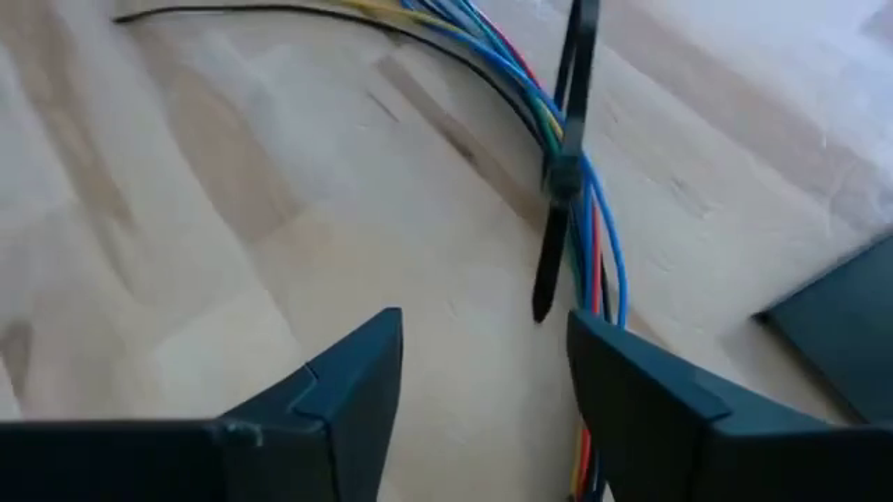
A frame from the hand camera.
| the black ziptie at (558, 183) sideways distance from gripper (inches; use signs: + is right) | 1.1 |
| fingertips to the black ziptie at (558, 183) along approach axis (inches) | 2.5 |
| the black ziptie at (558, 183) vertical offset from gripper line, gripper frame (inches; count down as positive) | -0.9 |
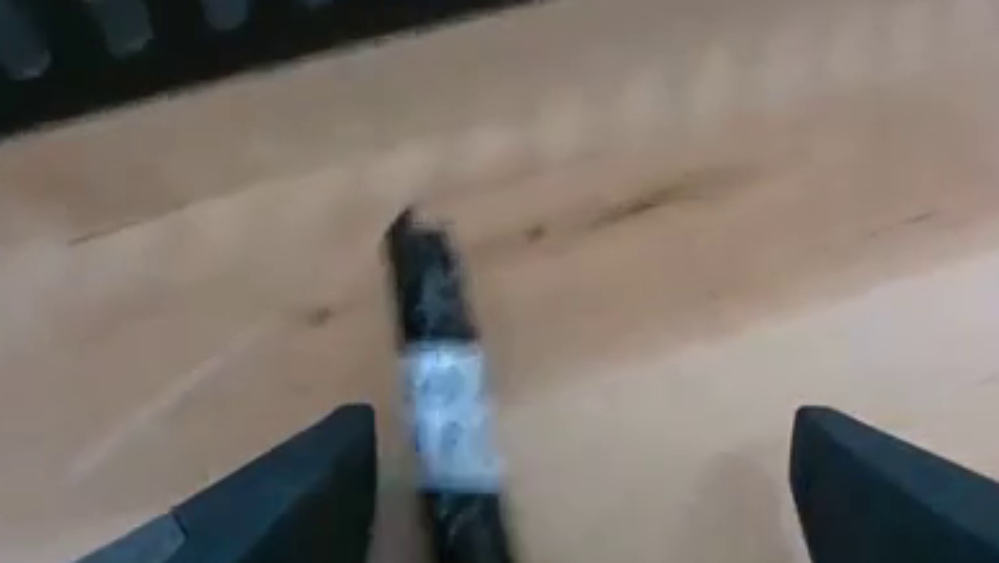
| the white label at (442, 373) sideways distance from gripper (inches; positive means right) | -0.7 |
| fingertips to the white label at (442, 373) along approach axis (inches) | 0.4 |
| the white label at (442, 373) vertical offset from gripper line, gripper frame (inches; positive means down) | -0.3 |
